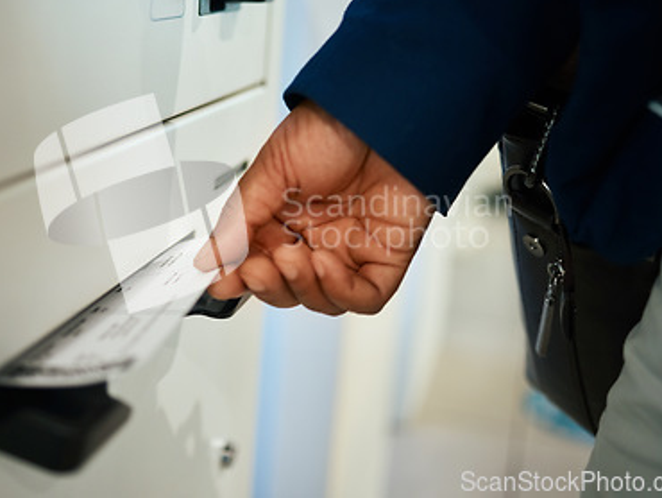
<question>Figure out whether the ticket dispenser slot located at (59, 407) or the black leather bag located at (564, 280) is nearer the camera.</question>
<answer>The ticket dispenser slot.</answer>
